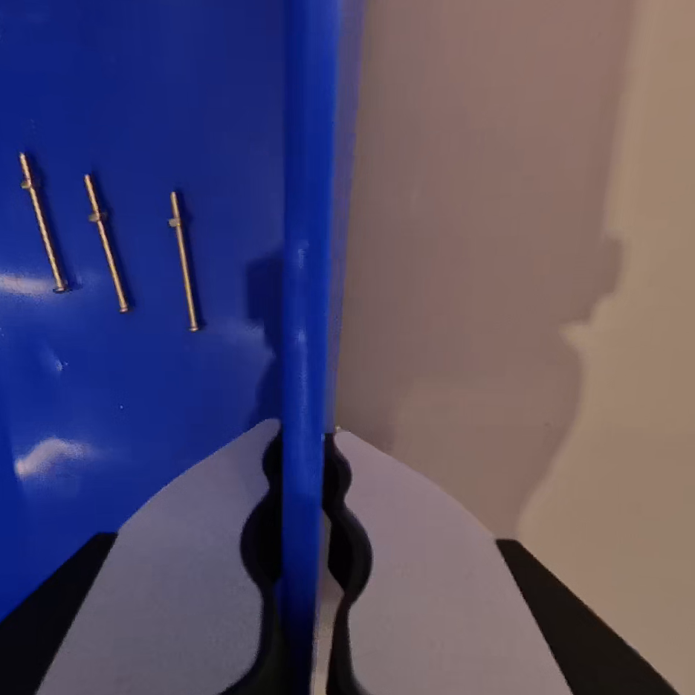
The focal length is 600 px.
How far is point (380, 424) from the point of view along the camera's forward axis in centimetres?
20.4

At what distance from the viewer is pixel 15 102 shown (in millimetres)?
175

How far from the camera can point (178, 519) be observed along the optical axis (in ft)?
0.300

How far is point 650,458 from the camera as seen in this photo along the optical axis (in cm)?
19.4

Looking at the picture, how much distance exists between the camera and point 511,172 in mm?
178

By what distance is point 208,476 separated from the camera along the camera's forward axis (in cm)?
10.4

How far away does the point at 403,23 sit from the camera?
17.2 cm

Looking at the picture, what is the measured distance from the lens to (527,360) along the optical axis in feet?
0.627

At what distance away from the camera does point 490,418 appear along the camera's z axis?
198mm
